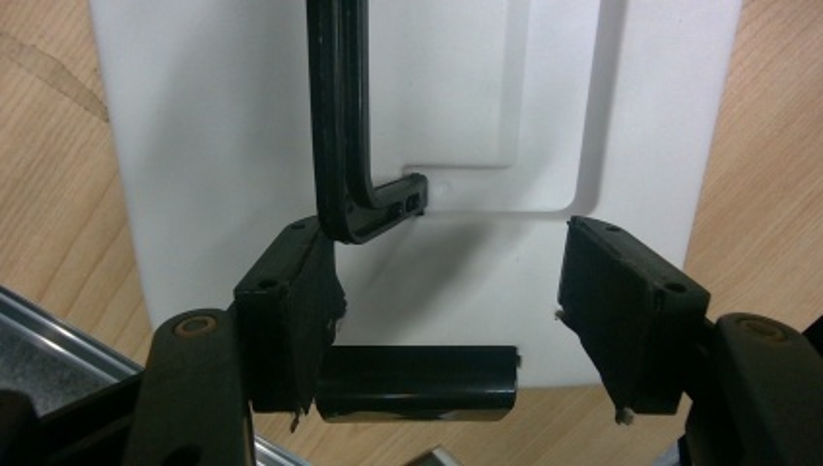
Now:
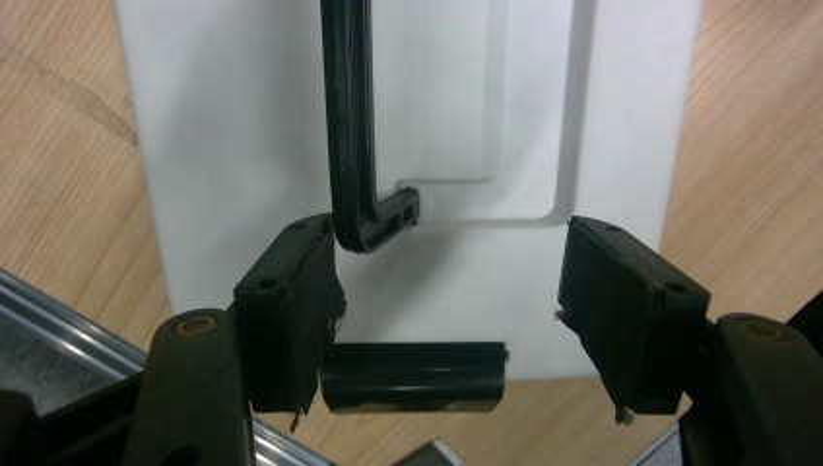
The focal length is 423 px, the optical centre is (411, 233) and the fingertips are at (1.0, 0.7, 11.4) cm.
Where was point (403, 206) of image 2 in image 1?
[407, 194]
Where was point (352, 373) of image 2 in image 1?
[349, 379]
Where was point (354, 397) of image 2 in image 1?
[350, 404]
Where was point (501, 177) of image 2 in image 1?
[518, 165]
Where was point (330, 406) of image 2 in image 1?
[323, 415]
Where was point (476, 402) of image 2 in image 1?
[483, 412]
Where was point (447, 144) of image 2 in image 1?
[459, 127]
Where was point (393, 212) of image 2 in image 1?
[393, 199]
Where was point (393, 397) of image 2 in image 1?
[393, 405]
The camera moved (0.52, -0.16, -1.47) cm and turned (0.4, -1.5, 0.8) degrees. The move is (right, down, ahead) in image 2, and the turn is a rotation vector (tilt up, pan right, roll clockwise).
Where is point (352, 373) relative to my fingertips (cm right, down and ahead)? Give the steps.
Match in image 1: (349, 379)
Lens distortion: small
Corrected for the turn = (349, 379) rotated by (-0.4, 1.5, -0.8) degrees = (362, 383)
Disparity in x = 362 - 352 = 10 px
Pixels from centre = 362 - 411 = -49 px
Depth = (focal length * move right - pixels from centre * move ahead) / disparity = (423 * 0.52 - (-49) * (-1.47)) / 10 = (219.96 - 72.03) / 10 = 147.93 / 10 = 14.8 cm
Right of the camera = (x - centre x) * depth / focal length = (352 - 411) * 14.8 / 423 = -2.1 cm
Down from the camera = (y - centre y) * depth / focal length = (373 - 233) * 14.8 / 423 = 4.9 cm
From the fingertips = (right, down, depth) - fingertips = (-2.1, 4.9, 14.8) - (1.0, 0.7, 11.4) = (-3.1, 4.2, 3.4) cm
Between the fingers? no
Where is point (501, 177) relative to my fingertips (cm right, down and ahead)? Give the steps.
Match in image 1: (518, 165)
Lens distortion: small
Corrected for the turn = (518, 165) rotated by (-0.4, 1.5, -0.8) degrees = (529, 166)
Disparity in x = 529 - 501 = 28 px
Pixels from centre = 529 - 411 = 118 px
Depth = (focal length * move right - pixels from centre * move ahead) / disparity = (423 * 0.52 - 118 * (-1.47)) / 28 = (219.96 - (-173.46)) / 28 = 393.42 / 28 = 14.1 cm
Right of the camera = (x - centre x) * depth / focal length = (501 - 411) * 14.1 / 423 = 3.0 cm
Down from the camera = (y - centre y) * depth / focal length = (177 - 233) * 14.1 / 423 = -1.9 cm
From the fingertips = (right, down, depth) - fingertips = (3.0, -1.9, 14.1) - (1.0, 0.7, 11.4) = (2.0, -2.6, 2.7) cm
Between the fingers? no
